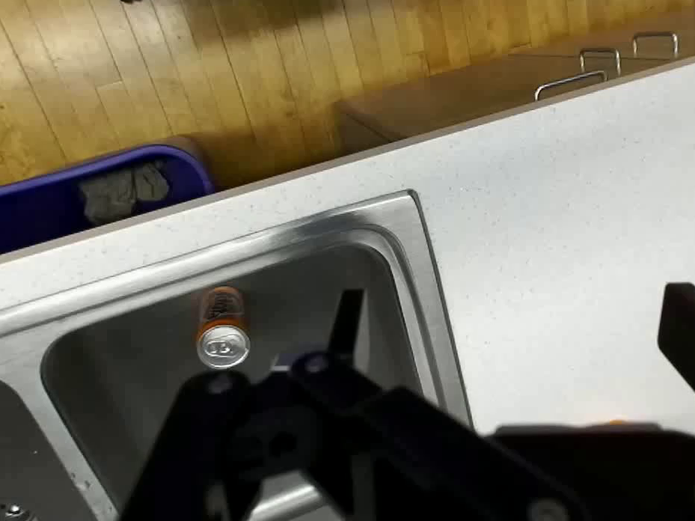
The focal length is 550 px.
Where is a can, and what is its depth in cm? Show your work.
Pixel: (221, 332)
Edge pixels: (199, 327), (246, 327)
Size in the image = 246 − 199 = 47 px
True size ≈ 4.9 cm
Distance = focal length × true size / size in the image = 550 × 4.9 / 47 = 57.3 cm
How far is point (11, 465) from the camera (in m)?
0.676
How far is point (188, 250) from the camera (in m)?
0.521
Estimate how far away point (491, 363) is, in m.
0.668
